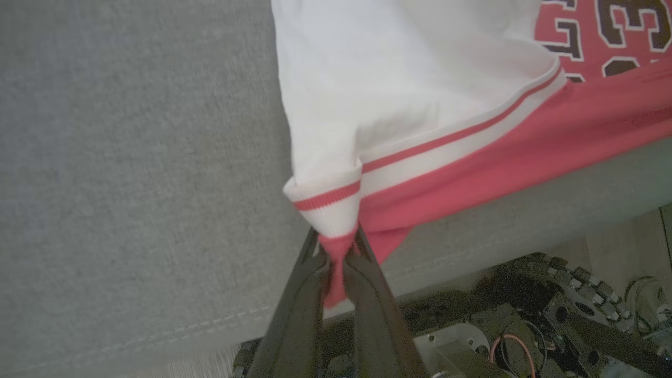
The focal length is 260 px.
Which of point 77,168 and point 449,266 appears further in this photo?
point 449,266

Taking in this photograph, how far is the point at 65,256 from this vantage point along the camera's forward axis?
0.111 metres

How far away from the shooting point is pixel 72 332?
11.5cm

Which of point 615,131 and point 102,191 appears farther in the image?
point 615,131

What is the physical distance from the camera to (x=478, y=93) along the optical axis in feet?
0.410

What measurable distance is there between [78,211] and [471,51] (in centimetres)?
20.2

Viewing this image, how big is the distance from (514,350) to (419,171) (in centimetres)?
42.9

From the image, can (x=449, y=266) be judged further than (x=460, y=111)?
Yes

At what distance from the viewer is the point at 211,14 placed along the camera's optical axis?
114mm

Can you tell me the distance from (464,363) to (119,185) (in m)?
0.387

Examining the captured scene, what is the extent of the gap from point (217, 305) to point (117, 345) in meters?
0.052

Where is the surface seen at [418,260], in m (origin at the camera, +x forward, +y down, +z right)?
(0.147, 0.035, 0.047)

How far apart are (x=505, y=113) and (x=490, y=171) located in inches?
1.13

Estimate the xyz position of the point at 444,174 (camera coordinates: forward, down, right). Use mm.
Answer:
(121, -12, 52)

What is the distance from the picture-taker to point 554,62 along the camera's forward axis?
0.126 m

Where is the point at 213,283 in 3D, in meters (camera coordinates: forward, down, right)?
(0.125, 0.041, -0.060)

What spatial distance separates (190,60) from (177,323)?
0.414 ft

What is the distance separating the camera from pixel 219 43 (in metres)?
0.115

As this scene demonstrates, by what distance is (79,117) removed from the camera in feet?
0.352

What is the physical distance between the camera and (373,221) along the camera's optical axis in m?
0.120

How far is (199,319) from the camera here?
0.127m
